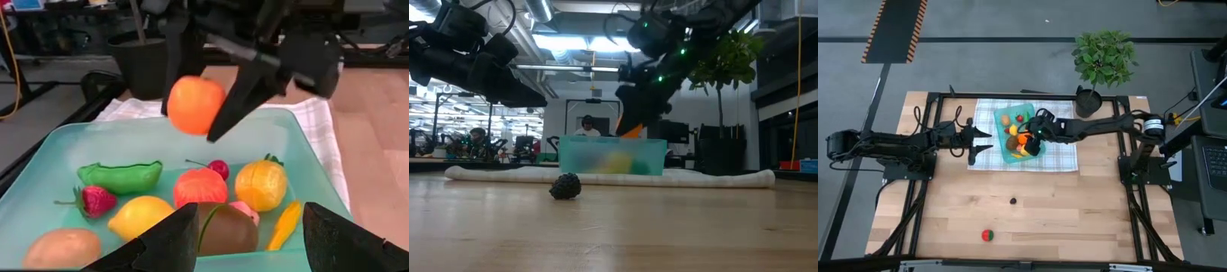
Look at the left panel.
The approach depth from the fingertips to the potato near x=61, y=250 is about 8.3 cm.
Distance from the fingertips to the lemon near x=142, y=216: 15.4 cm.
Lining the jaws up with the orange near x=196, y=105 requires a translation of 3.5 cm to the left and 2.0 cm up.
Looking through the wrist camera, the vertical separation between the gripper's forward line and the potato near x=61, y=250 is 7.7 cm down.
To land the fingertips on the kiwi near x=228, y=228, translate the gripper 0.9 cm to the left, 6.4 cm down and 9.2 cm forward.
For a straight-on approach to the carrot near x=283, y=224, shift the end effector 4.0 cm to the right and 8.2 cm down.
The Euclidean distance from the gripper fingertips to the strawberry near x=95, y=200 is 21.6 cm.
